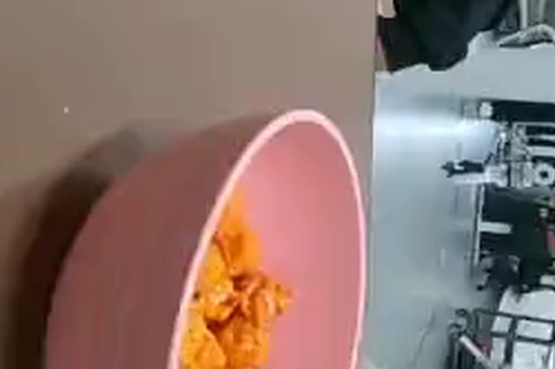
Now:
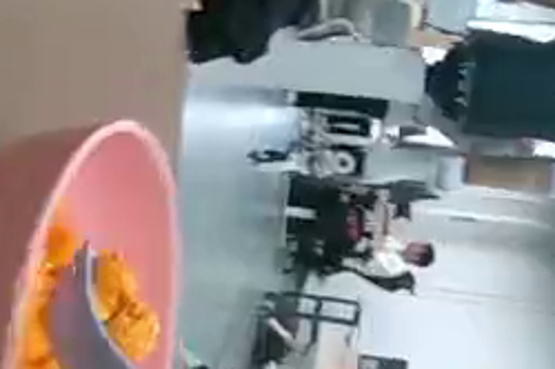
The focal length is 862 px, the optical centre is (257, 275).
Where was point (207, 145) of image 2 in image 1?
[398, 156]
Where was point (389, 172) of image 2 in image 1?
out of view
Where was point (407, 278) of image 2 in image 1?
out of view
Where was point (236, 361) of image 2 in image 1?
out of view
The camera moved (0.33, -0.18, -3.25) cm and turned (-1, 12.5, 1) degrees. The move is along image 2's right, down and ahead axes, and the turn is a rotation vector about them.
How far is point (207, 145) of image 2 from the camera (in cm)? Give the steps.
In image 1: (398, 156)
Lens distortion: small
Corrected for the turn = (398, 156) rotated by (1, -12.5, -1) degrees = (207, 141)
Disparity in y = 141 − 145 = -4 px, too small to triangulate
Depth ≈ 435.8 cm
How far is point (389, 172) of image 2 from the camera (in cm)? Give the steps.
In image 1: out of view, so can't triangulate
Depth ≈ 224.6 cm
